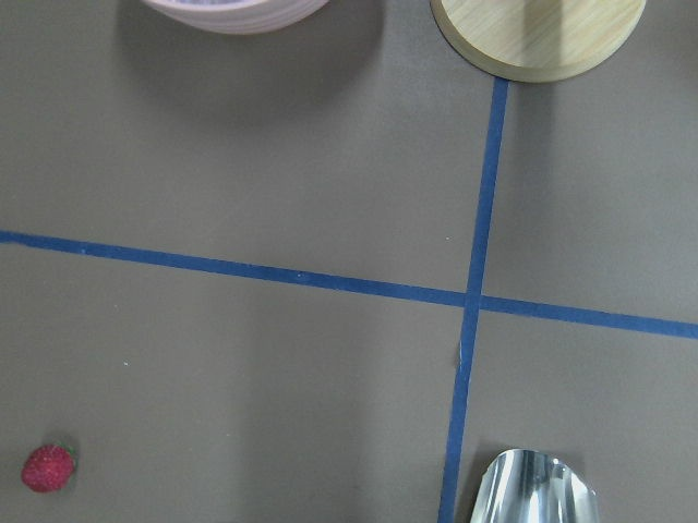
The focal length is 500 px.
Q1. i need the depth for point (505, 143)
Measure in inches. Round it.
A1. 14 inches

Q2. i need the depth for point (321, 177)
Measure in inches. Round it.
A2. 14 inches

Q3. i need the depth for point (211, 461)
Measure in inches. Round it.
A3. 14 inches

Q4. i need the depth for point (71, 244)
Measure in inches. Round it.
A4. 15 inches

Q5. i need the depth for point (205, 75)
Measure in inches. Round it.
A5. 15 inches

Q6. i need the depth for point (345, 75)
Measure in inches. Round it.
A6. 14 inches

